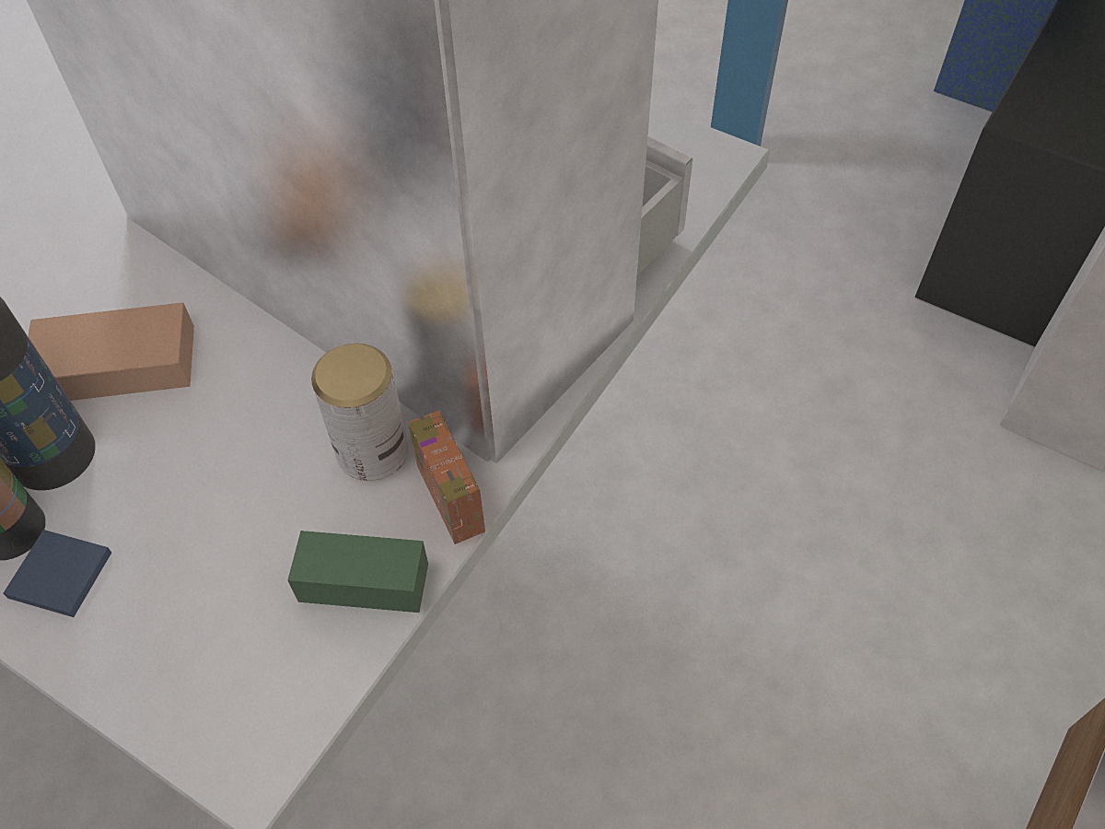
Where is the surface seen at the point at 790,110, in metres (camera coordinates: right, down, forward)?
(0.537, -0.686, 2.398)

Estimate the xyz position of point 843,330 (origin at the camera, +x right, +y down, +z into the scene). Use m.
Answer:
(0.555, -0.161, 2.032)

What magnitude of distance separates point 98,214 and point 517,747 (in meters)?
0.943

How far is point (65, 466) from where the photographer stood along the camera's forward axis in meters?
0.942

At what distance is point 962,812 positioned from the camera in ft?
4.996

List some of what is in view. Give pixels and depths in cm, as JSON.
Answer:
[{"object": "block", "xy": [359, 571], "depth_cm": 85.8}]

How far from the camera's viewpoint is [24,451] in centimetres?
90.3

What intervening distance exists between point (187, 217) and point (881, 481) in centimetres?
126.4

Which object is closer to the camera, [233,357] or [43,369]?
[43,369]

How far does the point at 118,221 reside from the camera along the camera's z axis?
114.5cm

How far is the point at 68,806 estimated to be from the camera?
60.74 inches

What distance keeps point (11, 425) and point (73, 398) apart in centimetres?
13.6

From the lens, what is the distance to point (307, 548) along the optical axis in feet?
2.856

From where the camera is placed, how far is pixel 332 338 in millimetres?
1004

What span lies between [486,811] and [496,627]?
28.4cm

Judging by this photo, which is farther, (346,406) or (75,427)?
(75,427)

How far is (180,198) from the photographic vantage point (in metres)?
1.012

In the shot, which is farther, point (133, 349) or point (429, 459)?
point (133, 349)
